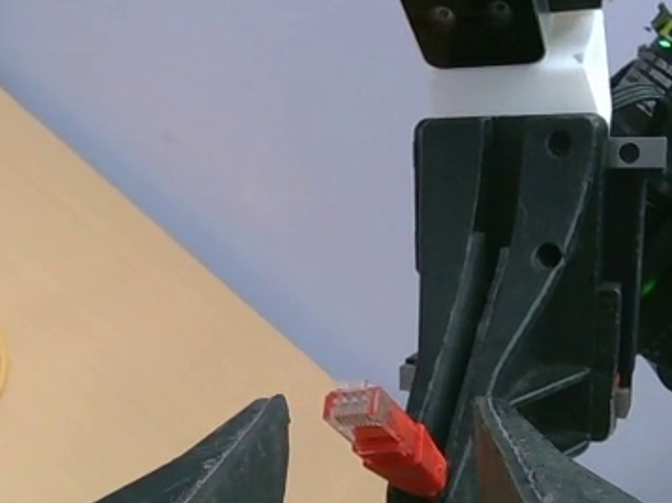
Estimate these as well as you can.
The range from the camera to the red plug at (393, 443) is 0.152 metres.
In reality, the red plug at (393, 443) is 0.014 metres wide.
